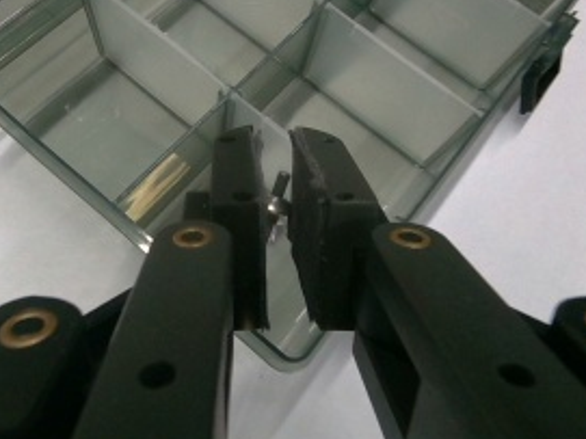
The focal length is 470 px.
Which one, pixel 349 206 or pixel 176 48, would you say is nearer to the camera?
pixel 349 206

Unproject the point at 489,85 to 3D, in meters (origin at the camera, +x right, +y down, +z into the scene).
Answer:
(0.081, -0.056, 0.201)

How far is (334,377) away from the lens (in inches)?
6.26

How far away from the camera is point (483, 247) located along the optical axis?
18.5 cm

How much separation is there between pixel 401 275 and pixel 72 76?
159 mm

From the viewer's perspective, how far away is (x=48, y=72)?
0.569 ft

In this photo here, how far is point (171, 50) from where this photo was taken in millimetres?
142

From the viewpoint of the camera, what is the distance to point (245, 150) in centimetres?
9.8

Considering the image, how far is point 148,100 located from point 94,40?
3.5cm

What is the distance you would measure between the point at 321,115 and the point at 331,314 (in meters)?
0.117

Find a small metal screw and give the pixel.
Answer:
[280,208]

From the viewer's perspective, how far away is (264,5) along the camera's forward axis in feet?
0.570

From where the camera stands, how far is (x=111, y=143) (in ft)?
0.556

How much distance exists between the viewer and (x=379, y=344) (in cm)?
8.2

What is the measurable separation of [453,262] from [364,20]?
0.165 metres

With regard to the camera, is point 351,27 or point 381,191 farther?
point 381,191

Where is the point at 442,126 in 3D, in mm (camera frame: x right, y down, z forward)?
(50, -32, 165)

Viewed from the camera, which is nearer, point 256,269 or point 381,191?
point 256,269
